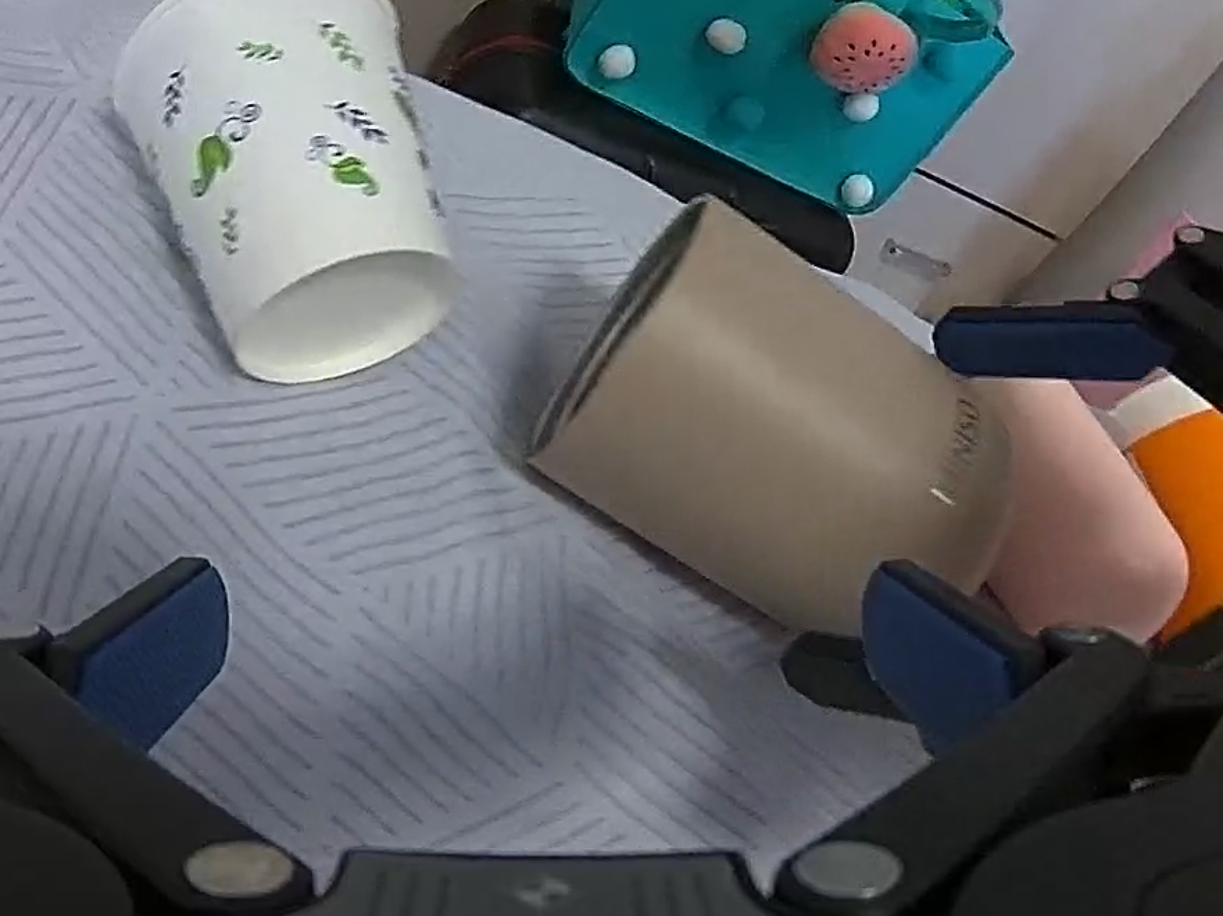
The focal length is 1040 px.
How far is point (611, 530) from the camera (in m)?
0.252
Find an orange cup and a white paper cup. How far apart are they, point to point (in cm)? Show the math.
Orange cup: pixel (1202, 492), depth: about 32.8 cm
White paper cup: pixel (303, 188), depth: about 20.4 cm
Difference across the image: about 31.0 cm
Depth difference = 32.8 - 20.4 = 12.4 cm
Straight-line distance = sqrt(difference across the image^2 + depth difference^2) = sqrt(31.0^2 + 12.4^2) = 33.4 cm
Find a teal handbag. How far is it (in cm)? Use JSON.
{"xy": [780, 56], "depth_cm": 70.4}
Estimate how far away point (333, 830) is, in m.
0.169
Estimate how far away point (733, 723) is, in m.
0.227
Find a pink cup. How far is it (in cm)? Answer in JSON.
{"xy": [1100, 547], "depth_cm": 27.5}
